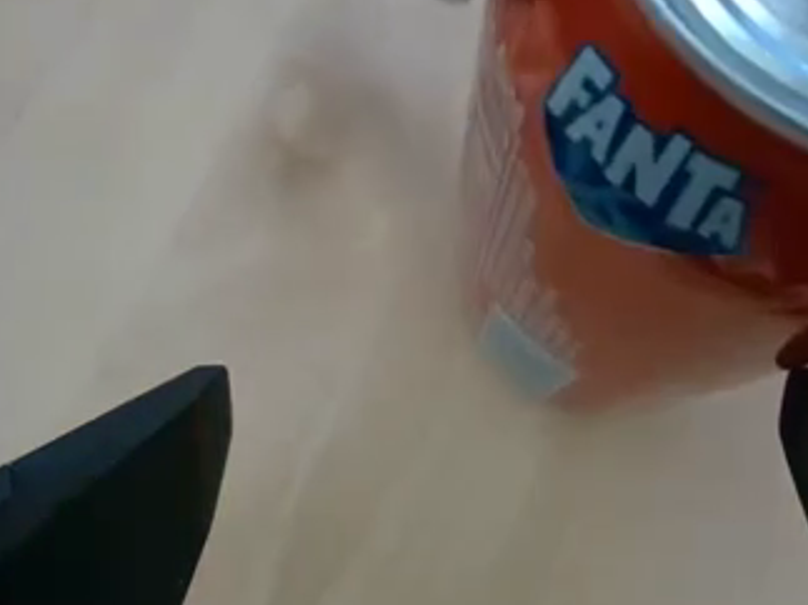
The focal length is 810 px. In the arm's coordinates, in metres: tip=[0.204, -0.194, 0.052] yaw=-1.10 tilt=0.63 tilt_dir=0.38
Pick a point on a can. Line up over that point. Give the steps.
Can: pixel (744, 126)
Going straight down, the gripper lands at: (452, 431)
Gap right in the picture ≈ 0.014 m
Gap up in the picture ≈ 0.019 m
Picture right, in the arm's axes = (cos(yaw), sin(yaw)) = (cos(-1.10), sin(-1.10)) = (0.454, -0.891)
Picture up, in the arm's axes = (-sin(yaw), cos(yaw)) = (0.891, 0.454)
Move = gap right × picture right + gap up × picture up = 0.014 × (0.454, -0.891) + 0.019 × (0.891, 0.454) = (0.023, -0.004) m
Goal = tip + move = (0.204, -0.194) + (0.023, -0.004) = (0.227, -0.198) m
Distance to move = √(0.023² + (-0.004)²) = 0.023 m
Lined up to begin with (within 0.02 m)? 0.023 ≥ 0.02, so no
